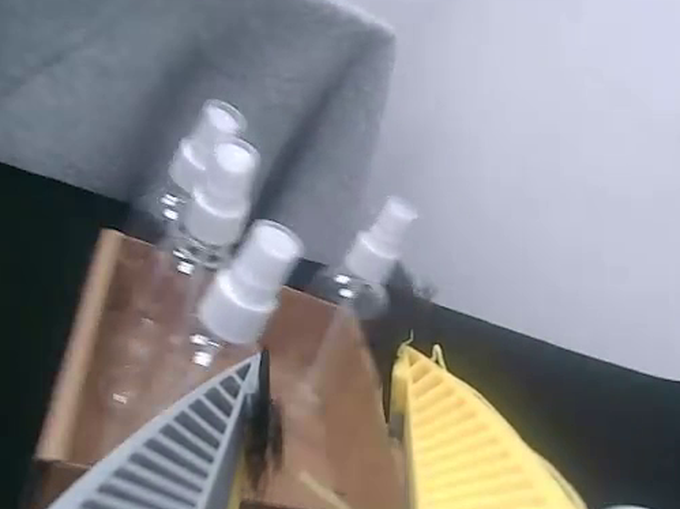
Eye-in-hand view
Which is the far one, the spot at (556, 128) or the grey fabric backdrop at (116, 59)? The spot at (556, 128) is the more distant one.
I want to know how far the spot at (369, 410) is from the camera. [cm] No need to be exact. Close to 32 cm.
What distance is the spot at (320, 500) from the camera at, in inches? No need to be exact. It's roughly 12 in from the lens.
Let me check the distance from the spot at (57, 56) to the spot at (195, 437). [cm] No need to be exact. Just about 42 cm.
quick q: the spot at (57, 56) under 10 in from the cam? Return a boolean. False
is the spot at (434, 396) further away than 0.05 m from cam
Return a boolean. True
